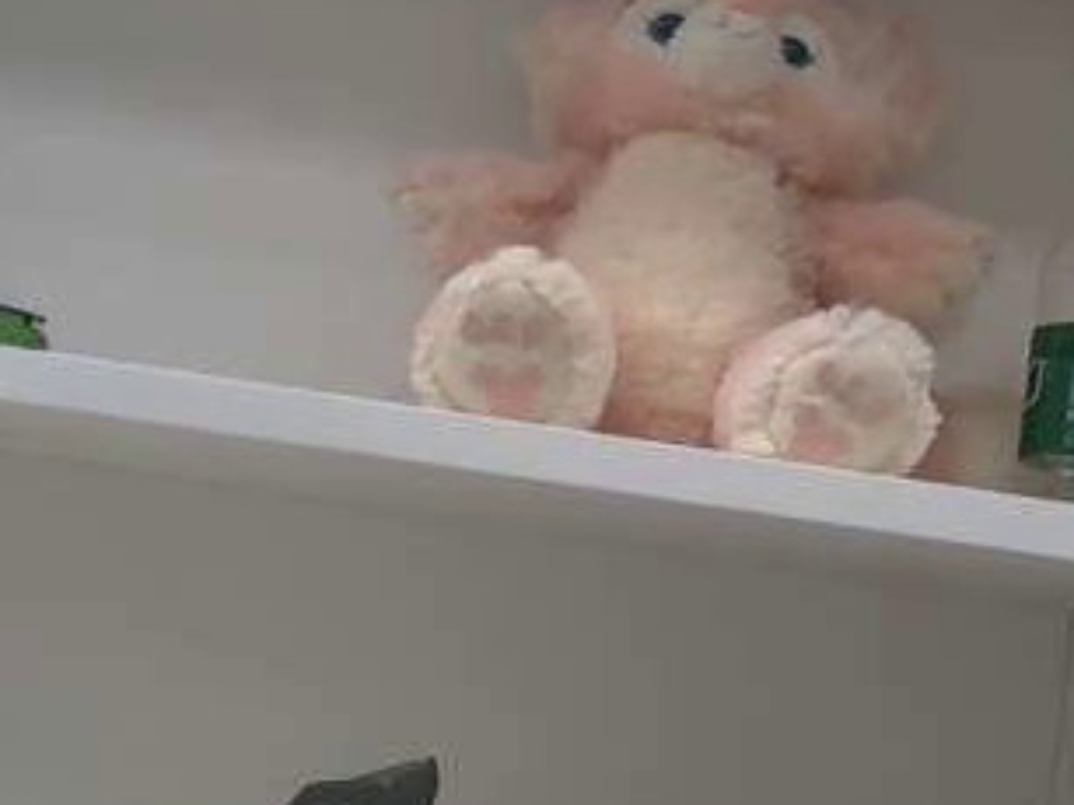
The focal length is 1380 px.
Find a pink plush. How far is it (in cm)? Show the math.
Pixel: (694, 278)
Edges: (444, 157), (984, 238)
Span in the image = √((984 − 444)² + (238 − 157)²) = 546 px
Actual span ≈ 22.6 cm
Distance = focal length × actual span ÷ span in the image = 1380 × 22.6 ÷ 546 = 57.1 cm
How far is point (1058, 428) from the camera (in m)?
0.543
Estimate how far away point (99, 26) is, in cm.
70.6
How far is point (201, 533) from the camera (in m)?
0.674
